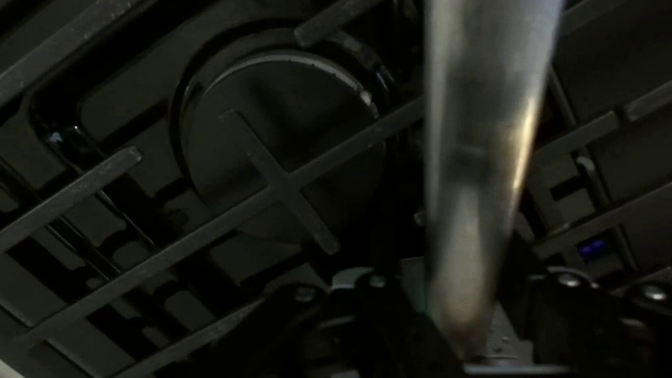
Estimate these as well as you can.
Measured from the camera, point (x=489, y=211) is 12.6 cm away.
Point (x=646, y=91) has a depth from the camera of 21.1 cm.
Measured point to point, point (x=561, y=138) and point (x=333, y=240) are 11.7 cm apart.
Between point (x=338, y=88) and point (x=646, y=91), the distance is 14.0 cm.
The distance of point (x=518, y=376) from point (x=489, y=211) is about 4.5 cm.
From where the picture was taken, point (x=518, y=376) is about 9.2 cm away.
